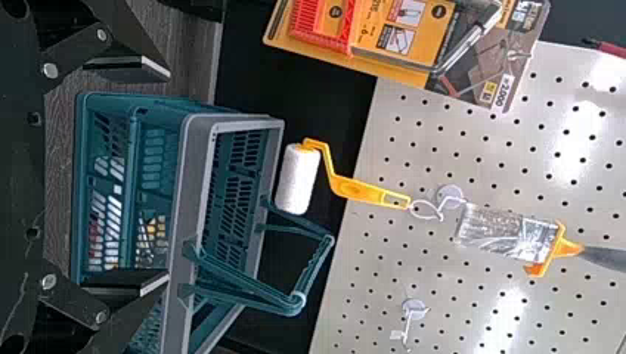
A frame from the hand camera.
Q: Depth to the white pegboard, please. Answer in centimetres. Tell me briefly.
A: The distance from the camera to the white pegboard is 39.8 centimetres.
